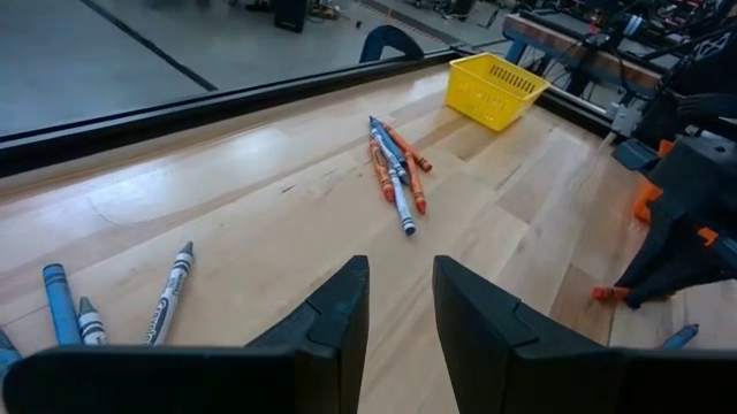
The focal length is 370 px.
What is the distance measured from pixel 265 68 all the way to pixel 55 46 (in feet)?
3.72

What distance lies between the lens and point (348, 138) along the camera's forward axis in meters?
0.39

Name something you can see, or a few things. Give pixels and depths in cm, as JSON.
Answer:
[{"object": "yellow tray", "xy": [495, 89], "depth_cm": 47.3}]

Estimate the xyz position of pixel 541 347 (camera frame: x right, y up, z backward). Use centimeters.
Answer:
(2.7, -2.1, -5.7)

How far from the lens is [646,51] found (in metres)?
1.60

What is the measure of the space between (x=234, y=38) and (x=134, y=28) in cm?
65.6

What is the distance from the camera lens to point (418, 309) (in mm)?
241

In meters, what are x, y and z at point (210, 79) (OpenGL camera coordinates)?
(-0.959, 0.777, -2.211)

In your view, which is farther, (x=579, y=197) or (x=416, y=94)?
(x=416, y=94)

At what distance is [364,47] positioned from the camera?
624 millimetres

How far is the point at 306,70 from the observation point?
8.948 feet

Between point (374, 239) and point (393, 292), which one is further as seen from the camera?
point (374, 239)

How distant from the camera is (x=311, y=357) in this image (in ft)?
0.12

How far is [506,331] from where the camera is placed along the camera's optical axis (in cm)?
6.3

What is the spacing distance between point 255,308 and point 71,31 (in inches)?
111.89

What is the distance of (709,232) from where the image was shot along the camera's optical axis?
256 millimetres

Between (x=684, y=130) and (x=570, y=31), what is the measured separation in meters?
1.21

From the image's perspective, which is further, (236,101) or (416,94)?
(416,94)
